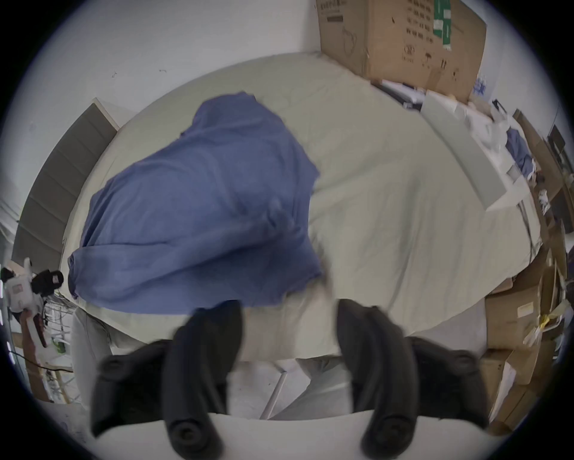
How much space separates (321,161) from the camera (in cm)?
21.9

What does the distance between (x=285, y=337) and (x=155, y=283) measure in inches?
7.28

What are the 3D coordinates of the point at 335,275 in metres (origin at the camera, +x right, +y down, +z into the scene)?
(0.049, 0.045, 0.162)

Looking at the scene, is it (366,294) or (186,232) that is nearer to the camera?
(366,294)

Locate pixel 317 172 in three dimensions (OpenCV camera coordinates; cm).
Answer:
(4.0, -7.5, 21.2)

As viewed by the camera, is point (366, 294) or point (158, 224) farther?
point (158, 224)

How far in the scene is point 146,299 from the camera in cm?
16.7

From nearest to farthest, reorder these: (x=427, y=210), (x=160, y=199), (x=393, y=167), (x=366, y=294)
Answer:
(x=366, y=294), (x=427, y=210), (x=393, y=167), (x=160, y=199)

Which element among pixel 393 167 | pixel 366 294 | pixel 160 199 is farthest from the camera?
pixel 160 199

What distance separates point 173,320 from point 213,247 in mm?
113

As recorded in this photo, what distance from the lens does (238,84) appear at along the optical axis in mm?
395

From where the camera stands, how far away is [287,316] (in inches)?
6.07

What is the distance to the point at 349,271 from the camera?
0.162m

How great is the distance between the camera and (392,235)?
169 mm

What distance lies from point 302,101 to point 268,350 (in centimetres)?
41.8

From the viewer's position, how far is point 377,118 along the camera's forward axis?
0.251m

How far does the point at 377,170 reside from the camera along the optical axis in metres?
0.203

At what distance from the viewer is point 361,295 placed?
0.496 feet

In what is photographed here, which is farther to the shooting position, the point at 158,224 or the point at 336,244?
the point at 158,224

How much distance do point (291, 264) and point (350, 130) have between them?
0.235m

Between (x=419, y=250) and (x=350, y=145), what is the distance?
174 millimetres

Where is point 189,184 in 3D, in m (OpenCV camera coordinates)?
(-0.154, -0.072, 0.237)

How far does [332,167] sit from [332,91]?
26.4cm
